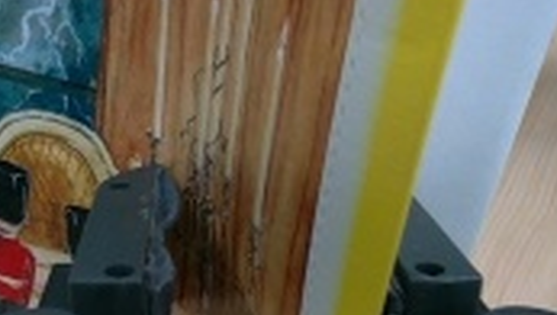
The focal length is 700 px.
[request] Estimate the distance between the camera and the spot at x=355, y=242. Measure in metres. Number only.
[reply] 0.082
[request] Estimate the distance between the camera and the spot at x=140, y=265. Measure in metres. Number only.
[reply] 0.082
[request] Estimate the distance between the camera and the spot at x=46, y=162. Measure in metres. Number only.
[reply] 0.125
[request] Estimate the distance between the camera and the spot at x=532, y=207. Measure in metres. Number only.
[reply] 0.280
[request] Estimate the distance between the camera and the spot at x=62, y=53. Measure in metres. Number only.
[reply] 0.120
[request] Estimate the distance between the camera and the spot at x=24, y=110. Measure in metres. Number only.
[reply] 0.123
